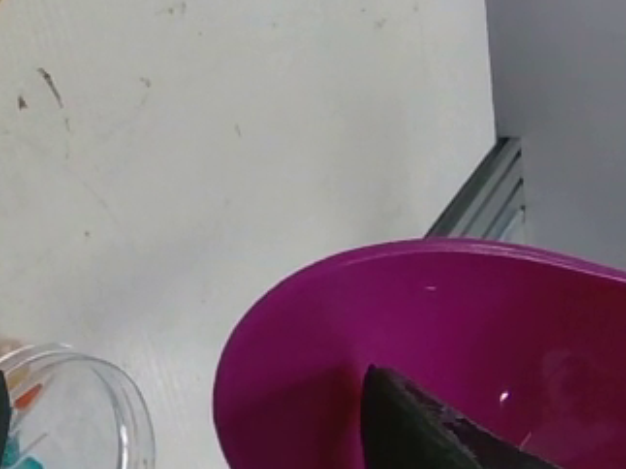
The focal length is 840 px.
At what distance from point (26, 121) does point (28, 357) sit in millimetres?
86

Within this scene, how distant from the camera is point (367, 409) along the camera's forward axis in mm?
143

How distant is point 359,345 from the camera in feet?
0.461

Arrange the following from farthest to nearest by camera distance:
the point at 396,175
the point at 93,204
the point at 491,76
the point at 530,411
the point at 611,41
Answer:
1. the point at 491,76
2. the point at 611,41
3. the point at 396,175
4. the point at 93,204
5. the point at 530,411

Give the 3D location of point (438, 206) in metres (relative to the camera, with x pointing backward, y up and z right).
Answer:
(-0.665, 0.020, 0.093)

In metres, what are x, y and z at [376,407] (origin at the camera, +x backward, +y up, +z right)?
(-0.137, -0.028, 0.010)

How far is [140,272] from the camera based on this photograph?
1.177 feet

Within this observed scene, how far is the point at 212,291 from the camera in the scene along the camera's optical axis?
1.340 ft

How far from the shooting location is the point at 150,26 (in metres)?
0.354

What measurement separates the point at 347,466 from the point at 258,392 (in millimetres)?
21

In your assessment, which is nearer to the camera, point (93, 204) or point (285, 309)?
point (285, 309)

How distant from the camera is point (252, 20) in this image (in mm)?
422

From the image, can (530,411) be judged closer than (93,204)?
Yes

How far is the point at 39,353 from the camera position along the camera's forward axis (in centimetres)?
30.4

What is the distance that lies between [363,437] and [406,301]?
0.080 feet

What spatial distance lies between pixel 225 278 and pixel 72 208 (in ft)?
0.372

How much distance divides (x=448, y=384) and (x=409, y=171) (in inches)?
18.33

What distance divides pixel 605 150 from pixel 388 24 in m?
0.302

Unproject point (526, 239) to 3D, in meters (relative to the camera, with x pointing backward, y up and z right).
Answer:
(-0.844, -0.006, 0.199)

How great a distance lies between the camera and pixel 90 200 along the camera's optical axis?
32.8 cm

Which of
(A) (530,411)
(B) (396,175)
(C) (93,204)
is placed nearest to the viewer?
(A) (530,411)

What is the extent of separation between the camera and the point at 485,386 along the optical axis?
0.504ft

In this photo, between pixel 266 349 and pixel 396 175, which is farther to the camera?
pixel 396 175
